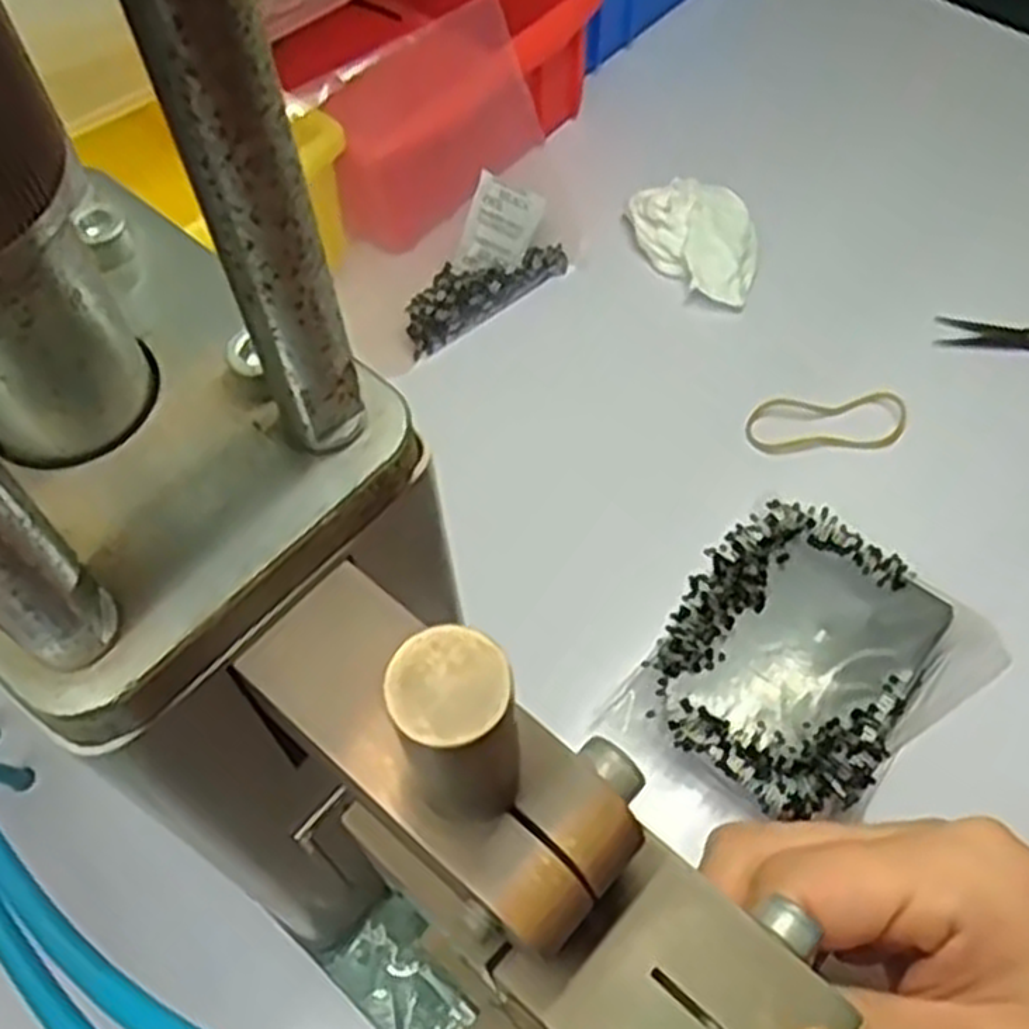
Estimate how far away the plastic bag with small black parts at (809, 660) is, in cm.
31.7
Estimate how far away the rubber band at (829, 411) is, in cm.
37.6
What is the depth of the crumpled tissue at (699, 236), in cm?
41.2
